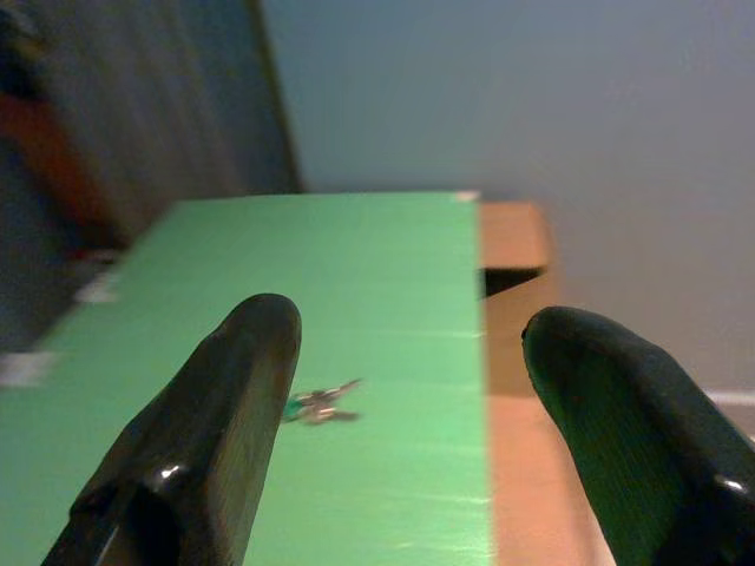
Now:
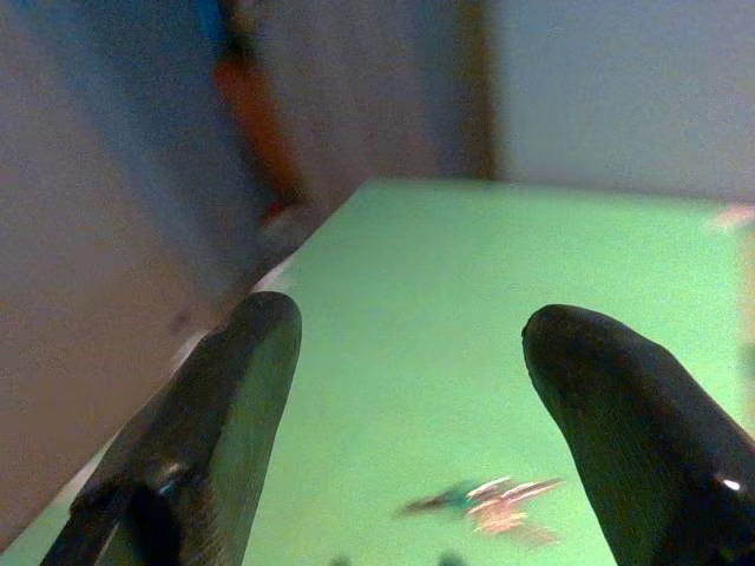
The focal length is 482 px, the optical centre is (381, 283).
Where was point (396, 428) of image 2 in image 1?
hidden
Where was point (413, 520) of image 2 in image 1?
hidden
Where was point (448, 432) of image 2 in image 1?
hidden
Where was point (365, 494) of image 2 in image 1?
hidden
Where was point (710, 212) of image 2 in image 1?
[453, 191]
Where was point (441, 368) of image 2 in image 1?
hidden
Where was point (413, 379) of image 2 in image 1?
hidden
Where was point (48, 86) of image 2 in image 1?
out of view
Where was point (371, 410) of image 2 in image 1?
hidden
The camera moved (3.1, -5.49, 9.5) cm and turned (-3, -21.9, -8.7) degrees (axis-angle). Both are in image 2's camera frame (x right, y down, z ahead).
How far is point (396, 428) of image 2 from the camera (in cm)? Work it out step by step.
Match in image 1: hidden, so can't triangulate
Estimated depth ≈ 34.8 cm
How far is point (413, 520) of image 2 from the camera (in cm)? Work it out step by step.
Match in image 1: hidden, so can't triangulate
Estimated depth ≈ 29.2 cm
